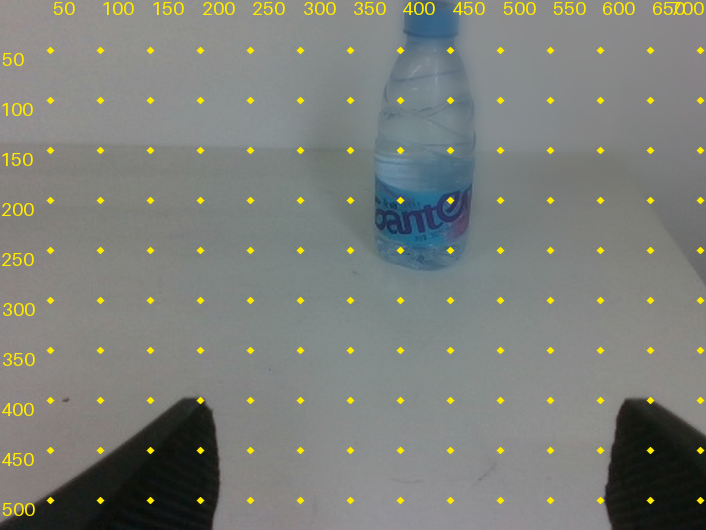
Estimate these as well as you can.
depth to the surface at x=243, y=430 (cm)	33.3
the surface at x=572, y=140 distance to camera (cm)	62.9
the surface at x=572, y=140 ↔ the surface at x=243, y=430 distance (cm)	44.5
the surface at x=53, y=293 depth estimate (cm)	44.1
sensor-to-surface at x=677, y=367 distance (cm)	36.4
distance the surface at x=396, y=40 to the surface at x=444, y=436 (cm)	38.9
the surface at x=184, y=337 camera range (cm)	39.9
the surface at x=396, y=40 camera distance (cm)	59.1
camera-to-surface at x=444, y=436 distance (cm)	32.4
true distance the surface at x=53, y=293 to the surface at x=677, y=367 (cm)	38.3
